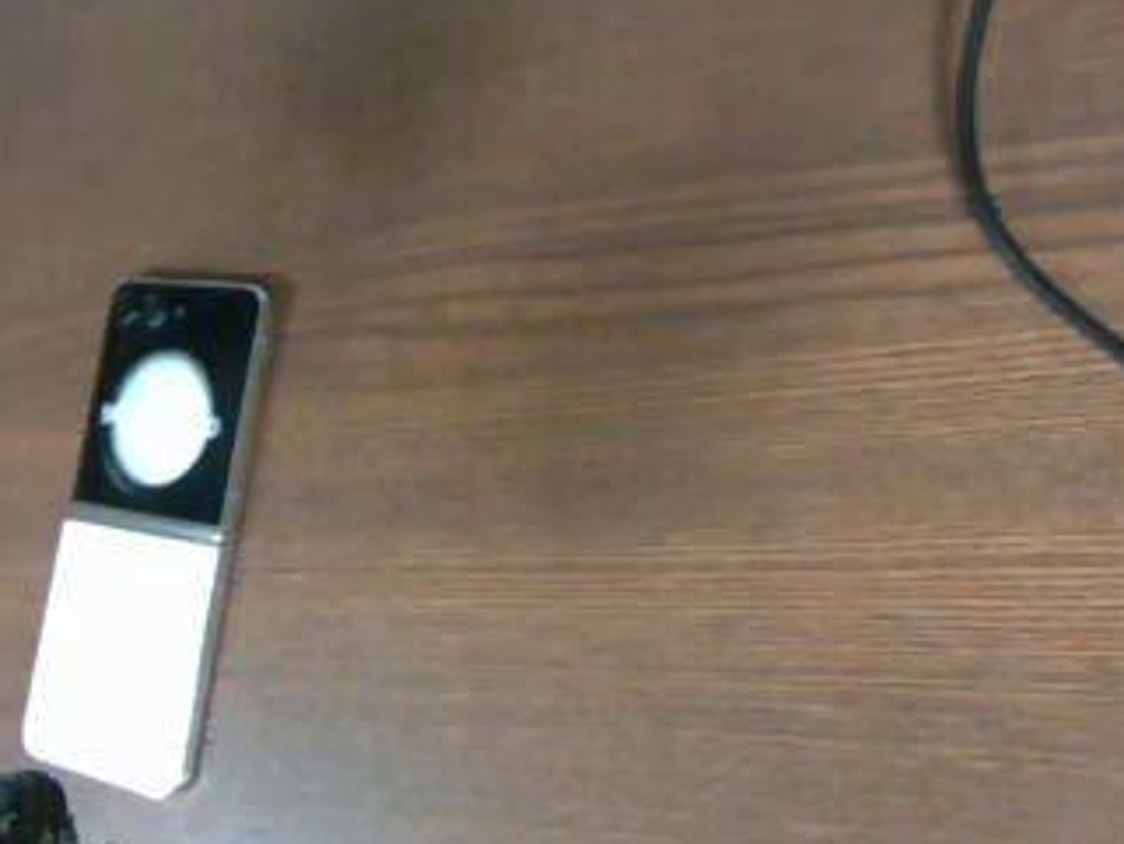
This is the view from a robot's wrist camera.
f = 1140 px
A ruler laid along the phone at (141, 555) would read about 16.9 cm.
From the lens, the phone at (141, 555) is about 37.9 cm away.
